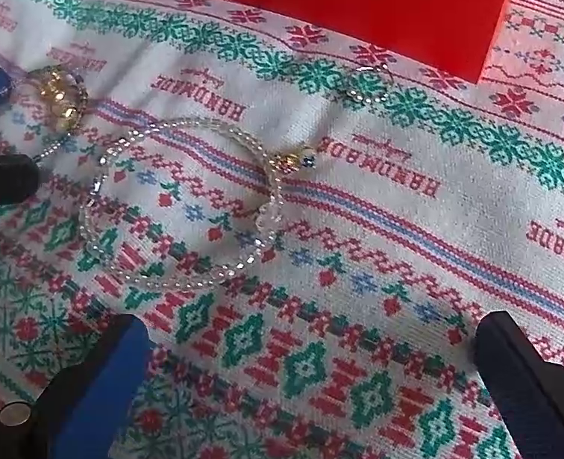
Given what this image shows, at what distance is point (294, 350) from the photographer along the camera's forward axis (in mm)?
114

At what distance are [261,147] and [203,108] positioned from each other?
0.027 meters

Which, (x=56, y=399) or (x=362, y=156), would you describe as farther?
(x=362, y=156)

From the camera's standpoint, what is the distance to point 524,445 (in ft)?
0.253

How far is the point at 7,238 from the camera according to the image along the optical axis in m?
0.135

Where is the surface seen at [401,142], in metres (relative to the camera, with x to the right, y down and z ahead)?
(0.038, -0.027, 0.141)

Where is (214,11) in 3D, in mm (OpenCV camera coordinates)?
(-30, -92, 179)

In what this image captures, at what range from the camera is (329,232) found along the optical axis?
0.425 ft

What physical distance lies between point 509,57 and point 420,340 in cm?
12.2

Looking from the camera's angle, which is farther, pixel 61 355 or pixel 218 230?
pixel 218 230

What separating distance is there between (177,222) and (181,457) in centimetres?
6.9

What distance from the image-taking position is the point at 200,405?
0.106 m

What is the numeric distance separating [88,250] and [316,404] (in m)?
0.078

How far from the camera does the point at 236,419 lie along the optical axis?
0.103 metres

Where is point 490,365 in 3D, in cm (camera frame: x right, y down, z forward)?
(4.8, 3.3, 9.7)

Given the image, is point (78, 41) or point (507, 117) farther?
point (78, 41)

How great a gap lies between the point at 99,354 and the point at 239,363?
0.036 metres

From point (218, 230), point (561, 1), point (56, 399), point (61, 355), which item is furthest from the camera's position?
point (561, 1)

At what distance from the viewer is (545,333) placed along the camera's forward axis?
0.112 metres

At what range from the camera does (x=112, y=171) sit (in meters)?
0.145

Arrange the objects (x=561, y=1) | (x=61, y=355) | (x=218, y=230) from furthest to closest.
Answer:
(x=561, y=1) → (x=218, y=230) → (x=61, y=355)

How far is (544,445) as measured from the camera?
6.9 centimetres
